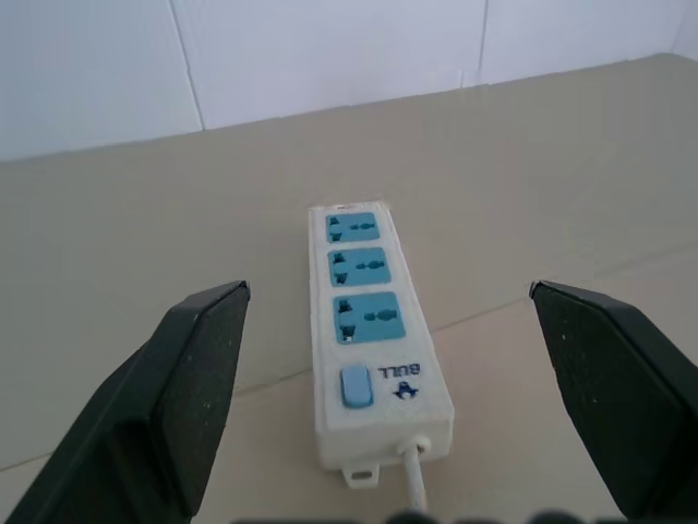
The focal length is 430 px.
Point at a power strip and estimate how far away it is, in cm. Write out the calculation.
Position in the image: (371, 340)
Endpoints: (312, 347), (430, 342)
Size in pixels = √((430 − 312)² + (347 − 342)²) = 118 px
Physical size ≈ 5.3 cm
Distance = focal length × physical size ÷ size in pixels = 430 × 5.3 ÷ 118 = 19.3 cm
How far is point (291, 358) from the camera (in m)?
0.240
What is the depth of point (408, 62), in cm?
53.3
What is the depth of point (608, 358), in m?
0.073
